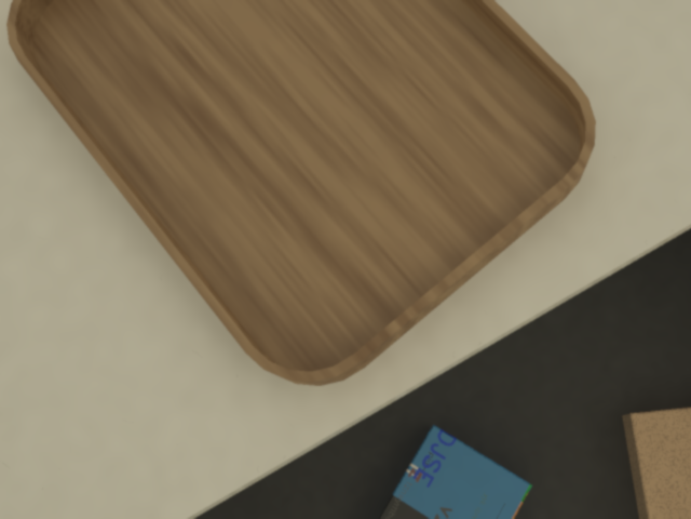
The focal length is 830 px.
i need the depth for pixel [466, 108]
A. 56.2 cm B. 39.4 cm
B.
i need the depth for pixel [466, 437]
A. 25.7 cm B. 13.1 cm C. 6.7 cm D. 50.4 cm
D.
i need the depth for pixel [270, 275]
A. 23.3 cm B. 38.8 cm
B.
